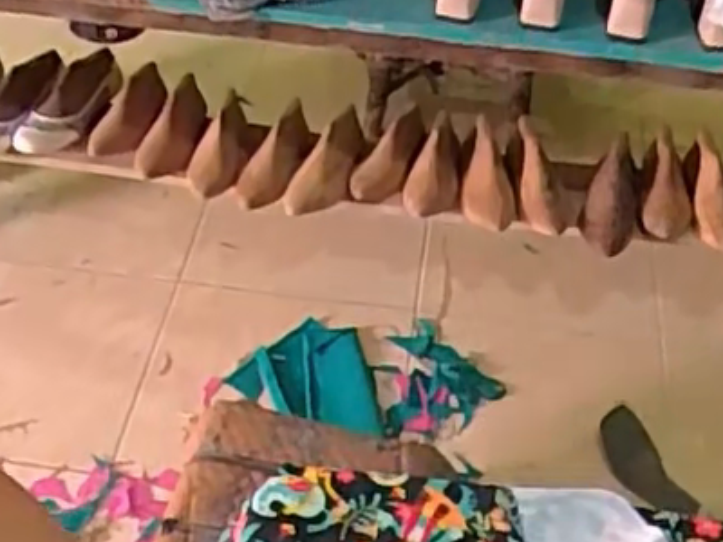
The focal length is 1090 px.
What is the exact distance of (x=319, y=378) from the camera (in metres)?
1.659

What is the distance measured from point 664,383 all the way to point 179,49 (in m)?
1.099

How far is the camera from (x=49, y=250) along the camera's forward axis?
183.2 cm

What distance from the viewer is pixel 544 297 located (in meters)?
1.742

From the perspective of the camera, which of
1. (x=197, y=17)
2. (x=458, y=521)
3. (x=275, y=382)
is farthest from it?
(x=275, y=382)

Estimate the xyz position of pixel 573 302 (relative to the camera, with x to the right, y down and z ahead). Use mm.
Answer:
(337, 50, 1728)

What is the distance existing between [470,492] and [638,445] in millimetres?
948

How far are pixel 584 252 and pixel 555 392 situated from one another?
241 millimetres

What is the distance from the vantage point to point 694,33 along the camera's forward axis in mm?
1250

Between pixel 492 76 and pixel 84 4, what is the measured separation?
0.950 metres

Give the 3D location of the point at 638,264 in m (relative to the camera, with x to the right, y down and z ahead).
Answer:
(0.441, -0.010, 1.731)

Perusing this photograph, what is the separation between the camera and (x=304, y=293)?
1.790 metres

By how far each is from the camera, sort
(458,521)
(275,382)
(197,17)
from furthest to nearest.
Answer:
1. (275,382)
2. (197,17)
3. (458,521)

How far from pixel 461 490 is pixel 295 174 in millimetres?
955

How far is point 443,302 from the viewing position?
1744mm

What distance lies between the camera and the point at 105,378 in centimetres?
159.7

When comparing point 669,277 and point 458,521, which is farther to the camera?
point 669,277

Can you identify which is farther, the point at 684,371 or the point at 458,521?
the point at 684,371

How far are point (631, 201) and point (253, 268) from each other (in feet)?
2.074

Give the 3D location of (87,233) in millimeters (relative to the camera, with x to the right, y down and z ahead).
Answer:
(-465, -63, 1840)

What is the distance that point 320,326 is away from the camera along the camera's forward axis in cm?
168.6

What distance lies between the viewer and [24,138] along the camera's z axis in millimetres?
1618

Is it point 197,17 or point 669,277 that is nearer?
point 197,17
